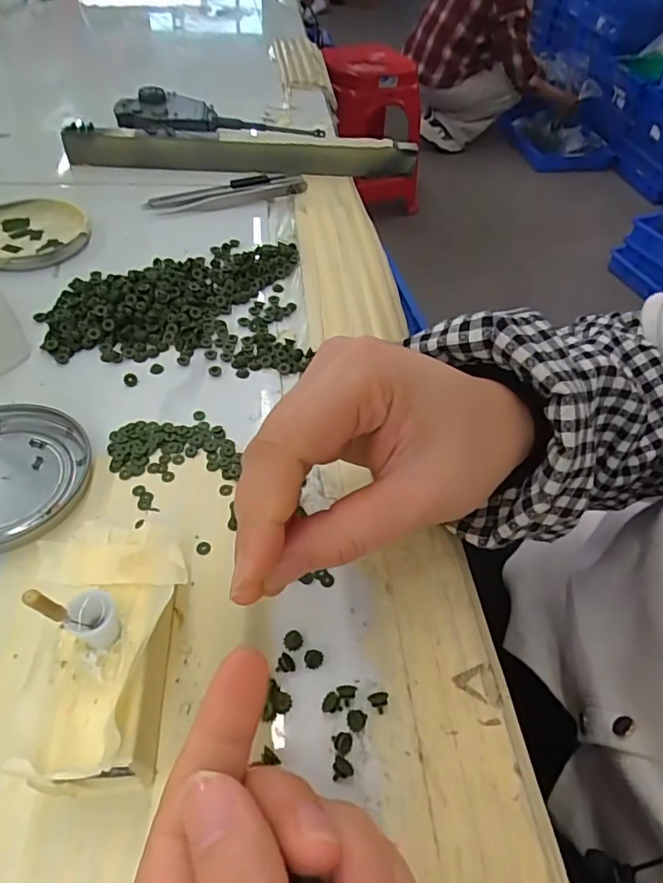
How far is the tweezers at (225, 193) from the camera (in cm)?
43.1
